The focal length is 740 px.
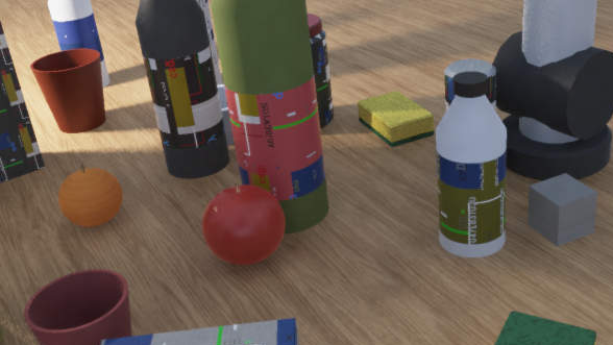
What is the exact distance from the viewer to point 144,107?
3.628 feet

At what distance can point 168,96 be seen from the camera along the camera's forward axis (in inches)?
33.27

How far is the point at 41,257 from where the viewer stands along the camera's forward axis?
780mm

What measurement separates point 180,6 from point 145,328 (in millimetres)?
347

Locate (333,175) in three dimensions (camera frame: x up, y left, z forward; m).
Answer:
(-0.004, -0.031, 0.862)

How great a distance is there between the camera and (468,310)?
2.058 feet

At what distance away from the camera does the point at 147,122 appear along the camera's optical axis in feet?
3.47

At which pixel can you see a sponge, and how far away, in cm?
(395, 118), 91.1 cm

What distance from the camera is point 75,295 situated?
61.4 cm

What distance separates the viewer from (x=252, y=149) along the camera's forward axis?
0.72 m

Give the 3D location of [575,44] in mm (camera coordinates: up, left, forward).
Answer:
(132, -278, 743)

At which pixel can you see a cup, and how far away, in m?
(72,89), 1.010 m

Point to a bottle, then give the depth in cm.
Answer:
(269, 74), 68.2 cm

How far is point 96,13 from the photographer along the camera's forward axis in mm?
1604

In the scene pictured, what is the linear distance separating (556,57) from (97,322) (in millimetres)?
508
